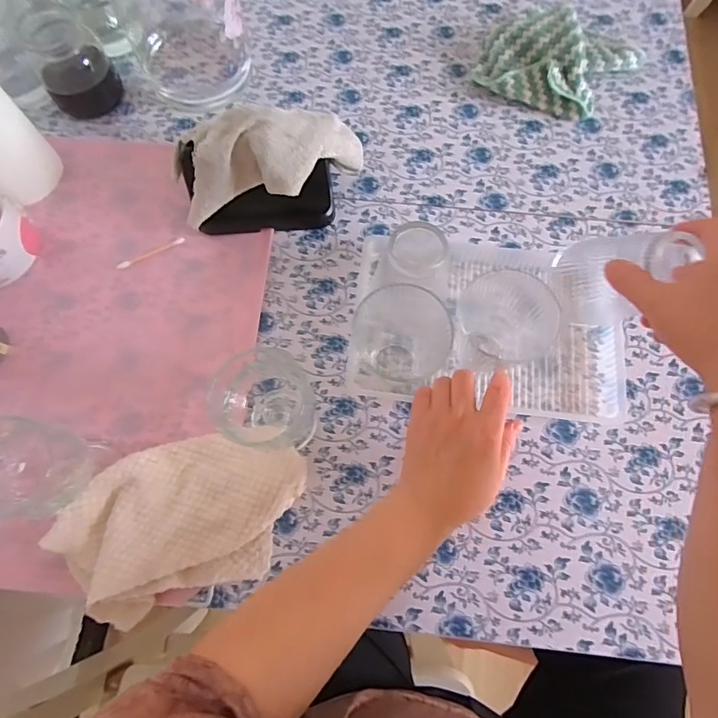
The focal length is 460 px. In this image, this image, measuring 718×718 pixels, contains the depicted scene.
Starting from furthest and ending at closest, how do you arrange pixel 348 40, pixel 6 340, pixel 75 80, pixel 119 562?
pixel 348 40 → pixel 75 80 → pixel 6 340 → pixel 119 562

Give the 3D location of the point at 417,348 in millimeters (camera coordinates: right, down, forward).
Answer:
(55, -10, 424)

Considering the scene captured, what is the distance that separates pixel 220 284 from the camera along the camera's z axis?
0.443m

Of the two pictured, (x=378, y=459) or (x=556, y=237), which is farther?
(x=556, y=237)

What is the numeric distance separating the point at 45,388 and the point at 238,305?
18.7 centimetres

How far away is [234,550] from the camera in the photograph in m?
0.365

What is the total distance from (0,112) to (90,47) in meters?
0.123

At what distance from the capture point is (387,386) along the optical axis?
41.9 cm

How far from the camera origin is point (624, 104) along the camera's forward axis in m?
0.521

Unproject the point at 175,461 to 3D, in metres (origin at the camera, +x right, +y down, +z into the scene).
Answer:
(-0.154, 0.085, 0.381)

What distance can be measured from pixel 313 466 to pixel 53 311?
0.949 feet

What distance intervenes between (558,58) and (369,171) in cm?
23.9

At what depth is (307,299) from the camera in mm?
444

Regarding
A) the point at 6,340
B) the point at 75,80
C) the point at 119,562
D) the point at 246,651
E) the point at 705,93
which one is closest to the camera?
the point at 246,651

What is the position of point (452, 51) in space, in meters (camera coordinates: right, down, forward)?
(0.112, -0.370, 0.547)

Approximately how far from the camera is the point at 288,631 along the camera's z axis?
275mm

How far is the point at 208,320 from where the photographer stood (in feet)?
1.414

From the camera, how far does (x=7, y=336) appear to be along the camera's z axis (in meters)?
0.423

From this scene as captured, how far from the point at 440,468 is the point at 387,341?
140 mm

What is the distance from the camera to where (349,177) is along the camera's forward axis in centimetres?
49.2

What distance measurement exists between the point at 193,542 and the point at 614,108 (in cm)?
62.3

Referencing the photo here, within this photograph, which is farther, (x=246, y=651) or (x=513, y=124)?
(x=513, y=124)

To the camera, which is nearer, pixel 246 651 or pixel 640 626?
pixel 246 651
